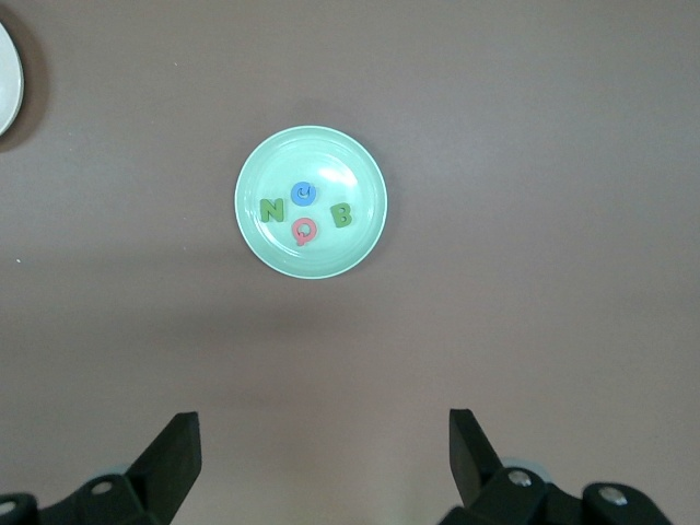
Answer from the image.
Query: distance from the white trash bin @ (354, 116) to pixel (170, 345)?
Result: This photo doesn't show any white trash bin.
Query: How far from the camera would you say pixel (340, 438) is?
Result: 63.1 cm
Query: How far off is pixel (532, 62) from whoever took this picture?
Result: 54.5 cm
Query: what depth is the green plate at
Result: 56.1 cm
